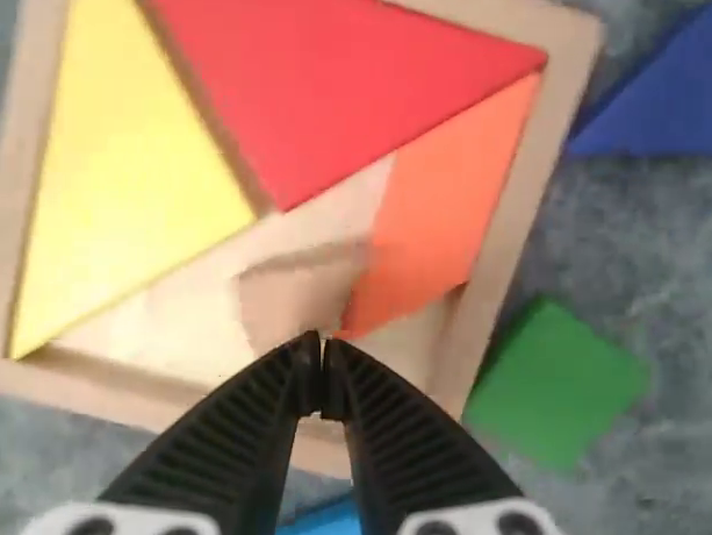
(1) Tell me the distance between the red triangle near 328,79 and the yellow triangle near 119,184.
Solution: Close to 5.5 centimeters.
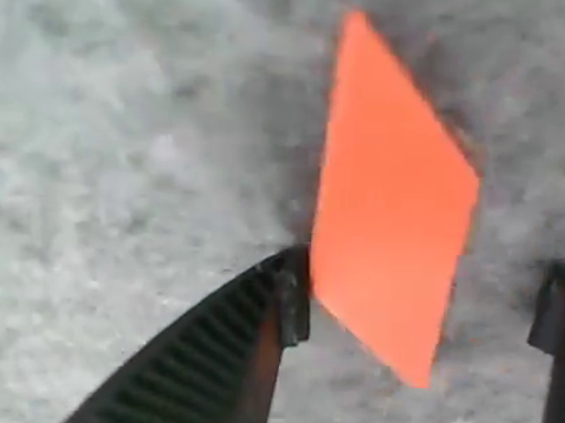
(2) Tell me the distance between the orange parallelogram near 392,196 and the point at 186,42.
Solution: Close to 4.3 centimeters.
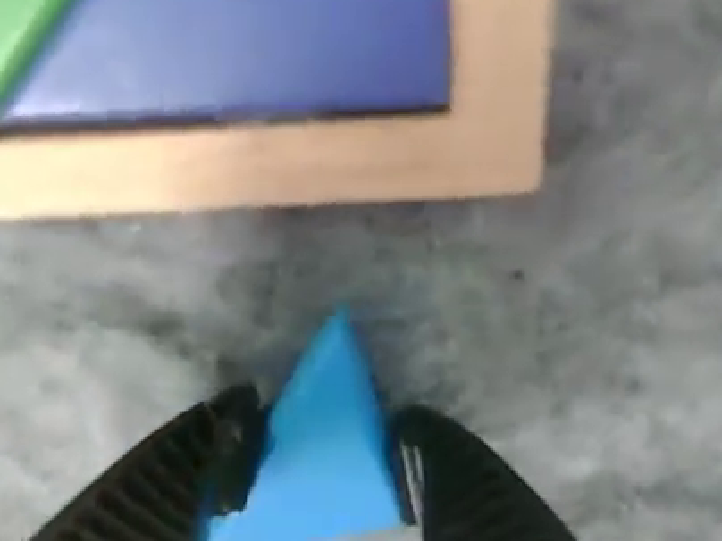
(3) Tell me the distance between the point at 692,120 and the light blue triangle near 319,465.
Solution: Close to 6.6 centimeters.
